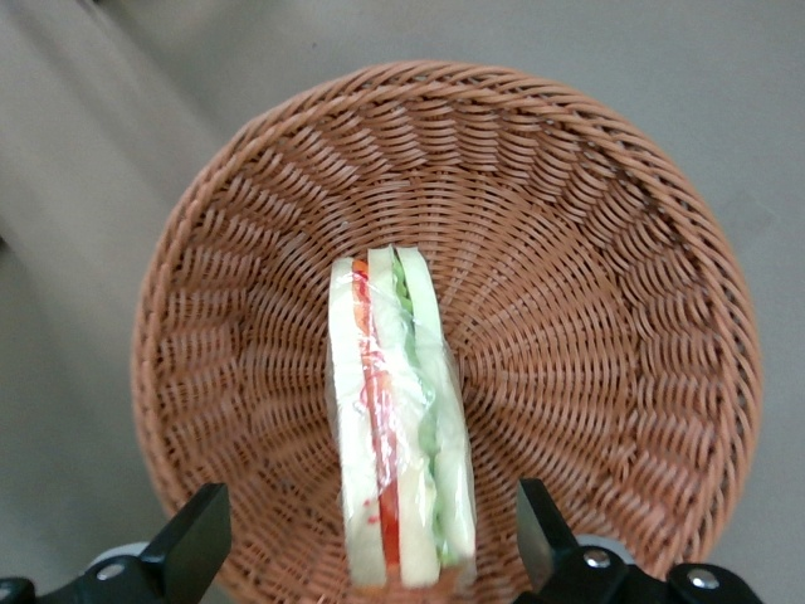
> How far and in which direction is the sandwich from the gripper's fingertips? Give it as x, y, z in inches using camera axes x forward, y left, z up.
0.7, -0.4, 0.1
